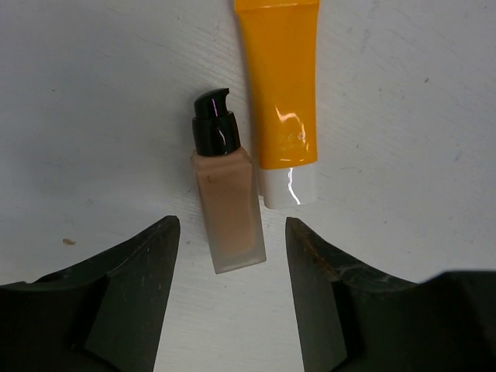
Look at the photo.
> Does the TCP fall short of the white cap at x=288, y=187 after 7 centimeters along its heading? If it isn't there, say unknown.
No.
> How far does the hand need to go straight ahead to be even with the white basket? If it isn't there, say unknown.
unknown
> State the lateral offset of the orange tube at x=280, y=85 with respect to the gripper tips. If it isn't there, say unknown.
Right 2.6 centimeters.
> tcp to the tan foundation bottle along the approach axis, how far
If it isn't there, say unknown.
1.3 centimeters.
